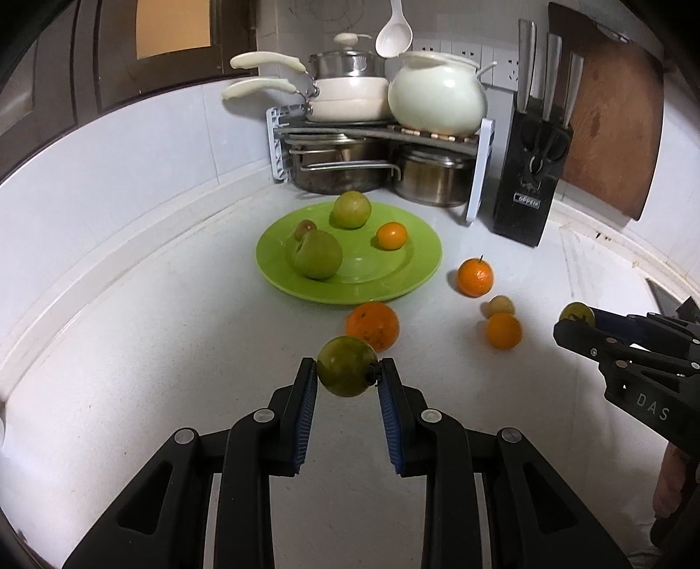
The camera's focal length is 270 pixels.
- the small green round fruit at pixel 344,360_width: 2 cm
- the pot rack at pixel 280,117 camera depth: 43 cm
